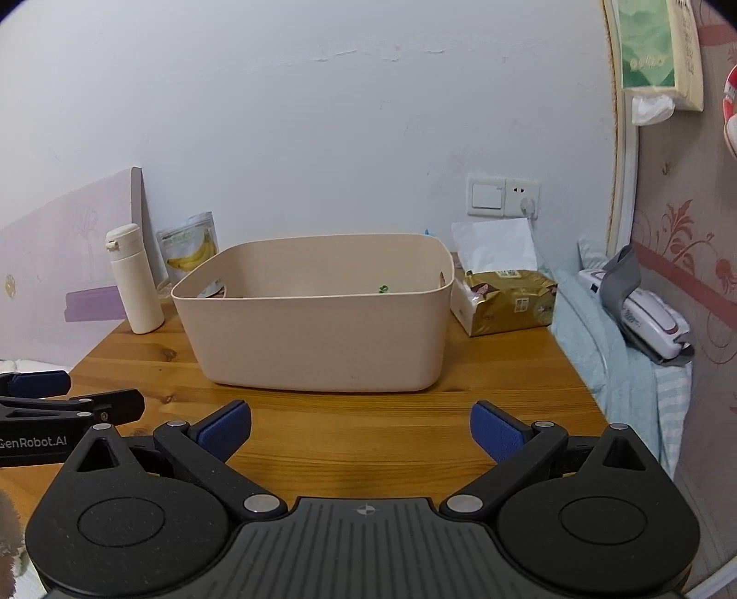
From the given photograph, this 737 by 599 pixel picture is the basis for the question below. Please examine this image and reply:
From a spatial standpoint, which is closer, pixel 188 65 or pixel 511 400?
pixel 511 400

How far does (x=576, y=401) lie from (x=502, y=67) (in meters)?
0.670

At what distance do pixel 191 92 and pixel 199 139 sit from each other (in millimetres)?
122

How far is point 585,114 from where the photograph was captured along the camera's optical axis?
56.1cm

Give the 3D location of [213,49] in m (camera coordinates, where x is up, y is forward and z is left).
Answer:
(0.617, 0.529, 0.342)

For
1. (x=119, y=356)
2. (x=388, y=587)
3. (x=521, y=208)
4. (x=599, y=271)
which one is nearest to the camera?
(x=388, y=587)

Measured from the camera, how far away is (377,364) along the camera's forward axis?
316mm

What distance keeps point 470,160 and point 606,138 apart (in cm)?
36.7

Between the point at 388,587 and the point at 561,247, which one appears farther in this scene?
the point at 561,247

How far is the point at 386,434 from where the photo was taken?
30.1 centimetres

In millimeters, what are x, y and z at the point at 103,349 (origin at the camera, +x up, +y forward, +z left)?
(-42, 457, 443)

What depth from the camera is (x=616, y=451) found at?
73 millimetres

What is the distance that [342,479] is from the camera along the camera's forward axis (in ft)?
0.846

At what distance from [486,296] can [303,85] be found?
56.9 centimetres

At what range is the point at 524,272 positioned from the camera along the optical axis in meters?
0.442

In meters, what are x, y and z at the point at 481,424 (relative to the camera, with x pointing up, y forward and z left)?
(-0.039, 0.126, -0.045)

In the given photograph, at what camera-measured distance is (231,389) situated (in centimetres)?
36.5

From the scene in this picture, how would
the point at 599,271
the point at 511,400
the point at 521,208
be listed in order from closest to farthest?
the point at 511,400
the point at 599,271
the point at 521,208

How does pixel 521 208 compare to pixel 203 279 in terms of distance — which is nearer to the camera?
pixel 203 279

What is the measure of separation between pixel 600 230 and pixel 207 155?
0.965 m

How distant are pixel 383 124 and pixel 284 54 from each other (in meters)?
0.272

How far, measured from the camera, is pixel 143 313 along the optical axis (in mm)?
479

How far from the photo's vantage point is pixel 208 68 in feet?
1.816
